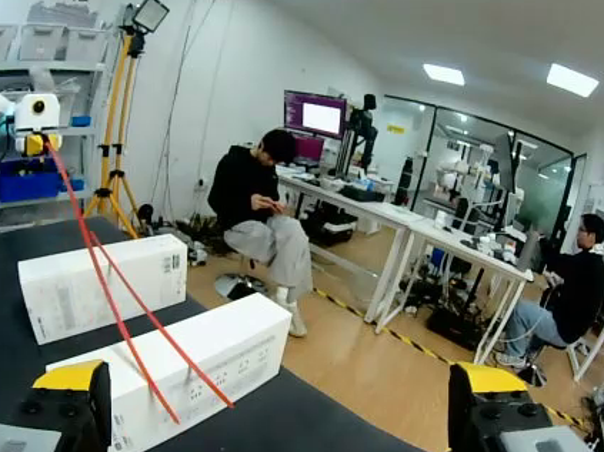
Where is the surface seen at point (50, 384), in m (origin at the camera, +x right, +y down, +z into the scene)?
(-0.073, 0.046, 0.055)

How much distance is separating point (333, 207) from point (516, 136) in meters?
4.228

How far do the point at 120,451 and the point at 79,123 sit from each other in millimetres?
1951

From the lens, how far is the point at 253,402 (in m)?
0.329

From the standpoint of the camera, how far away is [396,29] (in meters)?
2.973

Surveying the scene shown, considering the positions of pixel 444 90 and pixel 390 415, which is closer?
pixel 390 415

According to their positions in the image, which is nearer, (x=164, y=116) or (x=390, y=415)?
(x=390, y=415)

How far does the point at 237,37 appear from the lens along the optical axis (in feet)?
8.765

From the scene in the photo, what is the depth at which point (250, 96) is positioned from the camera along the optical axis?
3107 mm

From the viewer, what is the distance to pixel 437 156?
5356 millimetres

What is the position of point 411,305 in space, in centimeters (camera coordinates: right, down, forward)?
(89.0, 63.1, 224.9)

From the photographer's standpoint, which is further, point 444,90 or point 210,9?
point 444,90

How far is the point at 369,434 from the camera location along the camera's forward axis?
30.9 centimetres

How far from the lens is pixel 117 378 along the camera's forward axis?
0.194 m

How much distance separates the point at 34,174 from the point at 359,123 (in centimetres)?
301.2

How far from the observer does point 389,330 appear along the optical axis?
6.271 feet

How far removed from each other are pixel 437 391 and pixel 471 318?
1.066 m

